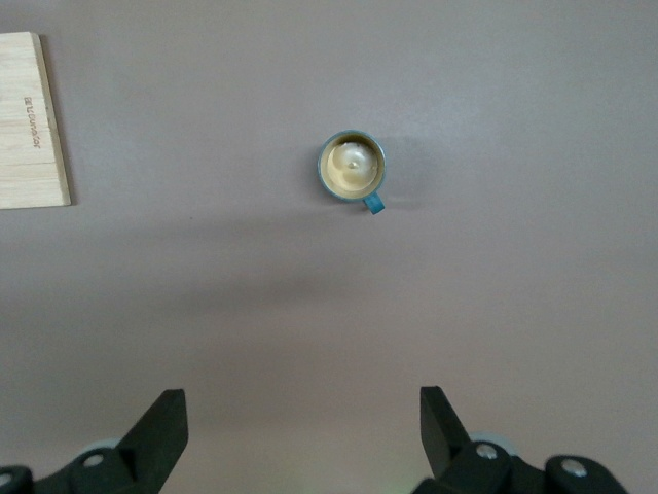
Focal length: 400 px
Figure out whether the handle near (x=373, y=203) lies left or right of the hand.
right
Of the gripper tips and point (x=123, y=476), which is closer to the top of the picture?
the gripper tips
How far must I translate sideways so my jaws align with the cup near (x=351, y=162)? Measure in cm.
4.3 to the right
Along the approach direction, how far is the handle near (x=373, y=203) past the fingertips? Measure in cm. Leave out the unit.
38.0
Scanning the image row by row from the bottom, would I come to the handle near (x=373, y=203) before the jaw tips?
no
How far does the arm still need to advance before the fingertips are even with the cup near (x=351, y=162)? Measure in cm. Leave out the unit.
42.1
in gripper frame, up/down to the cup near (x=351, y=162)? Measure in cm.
13.5 up
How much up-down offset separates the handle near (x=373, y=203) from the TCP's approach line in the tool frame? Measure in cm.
7.7 up
